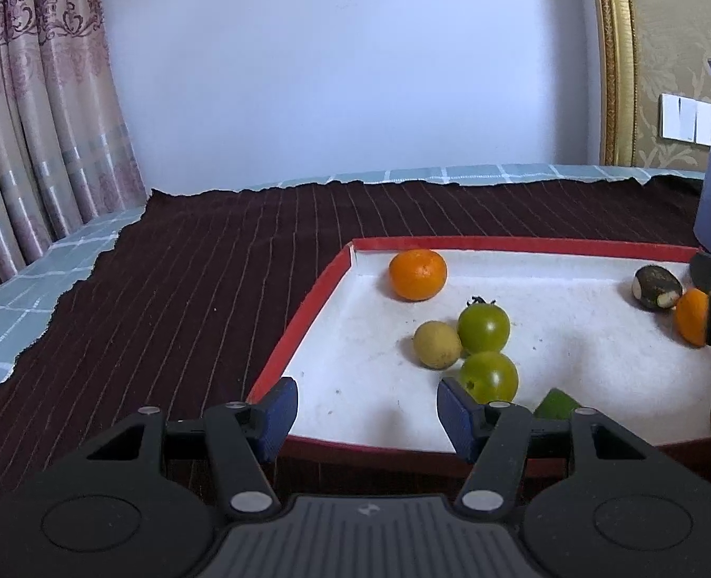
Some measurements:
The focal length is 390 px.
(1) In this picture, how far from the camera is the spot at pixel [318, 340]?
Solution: 26.1 centimeters
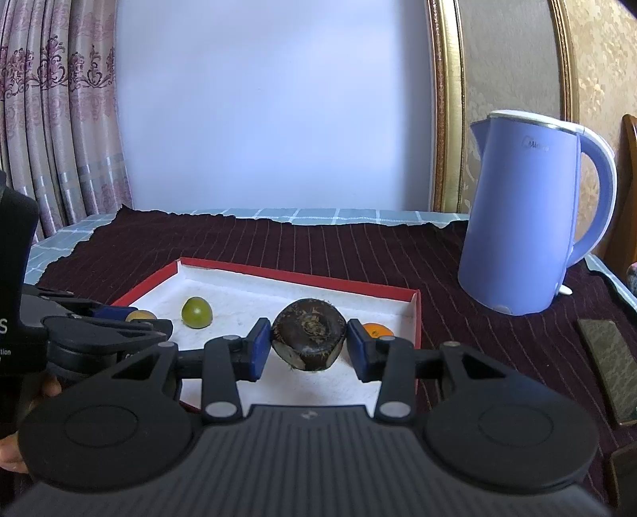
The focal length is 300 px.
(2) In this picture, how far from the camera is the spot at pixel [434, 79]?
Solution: 57.6 centimeters
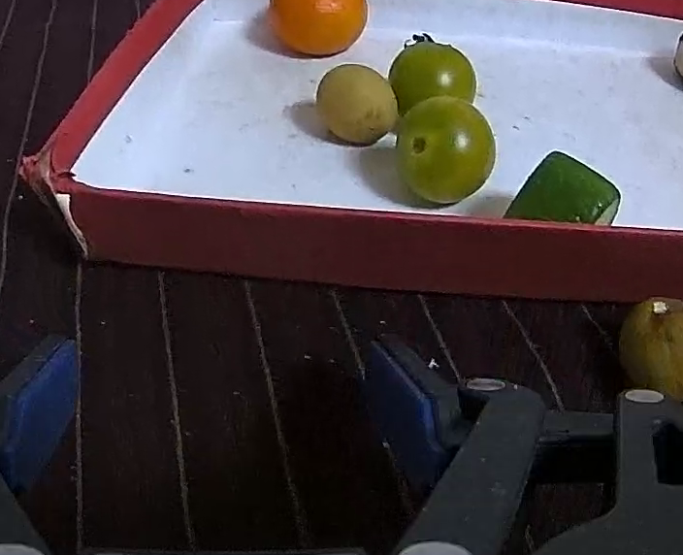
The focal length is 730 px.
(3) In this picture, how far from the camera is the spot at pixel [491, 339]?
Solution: 19.9 centimeters
